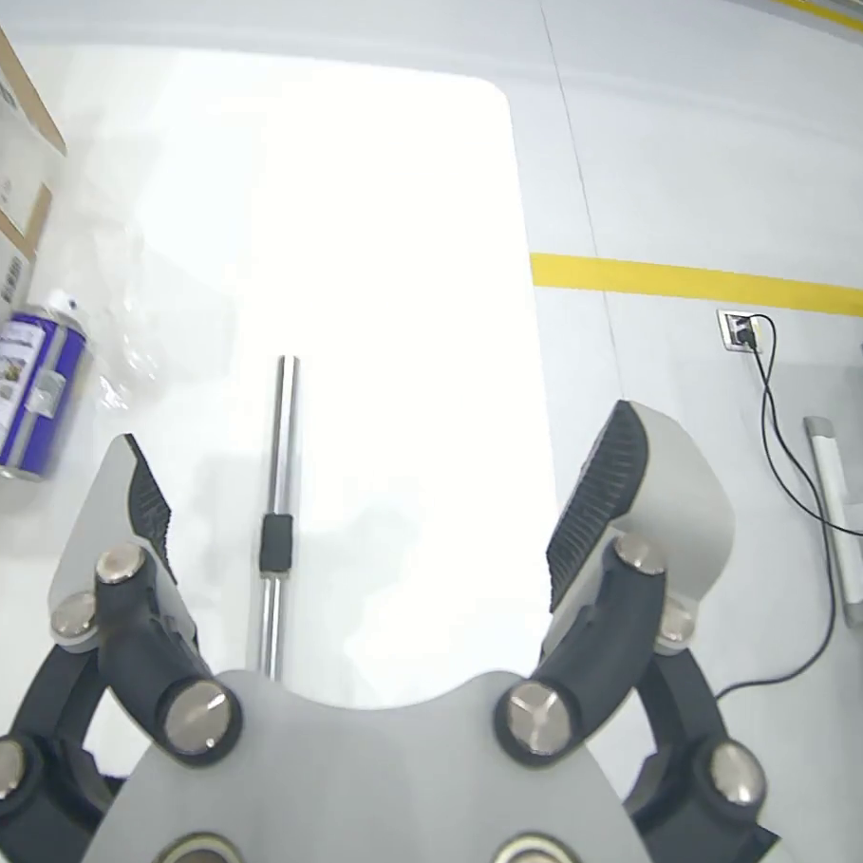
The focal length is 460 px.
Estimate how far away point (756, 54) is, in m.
1.547
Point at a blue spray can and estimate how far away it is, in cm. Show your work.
Position in the image: (24, 383)
Endpoints: (0, 472), (52, 312)
Size in the image = sqrt((52 - 0)^2 + (472 - 312)^2) = 168 px
Actual size: about 9.4 cm
Depth = focal length * actual size / size in the image = 460 * 9.4 / 168 = 25.7 cm
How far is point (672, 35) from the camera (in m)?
1.510
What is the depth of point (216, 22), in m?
1.256
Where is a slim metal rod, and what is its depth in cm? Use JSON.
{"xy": [285, 442], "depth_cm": 29.2}
